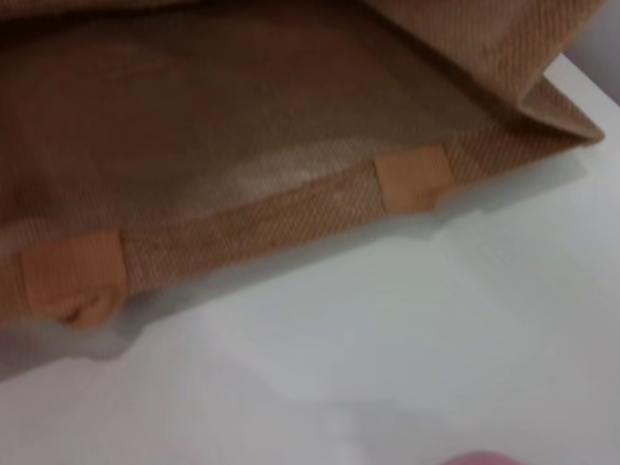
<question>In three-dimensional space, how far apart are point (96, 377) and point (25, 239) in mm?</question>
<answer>67 millimeters.</answer>
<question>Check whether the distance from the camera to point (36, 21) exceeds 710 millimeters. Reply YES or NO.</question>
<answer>NO.</answer>
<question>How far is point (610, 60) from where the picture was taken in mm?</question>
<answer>386 millimeters.</answer>
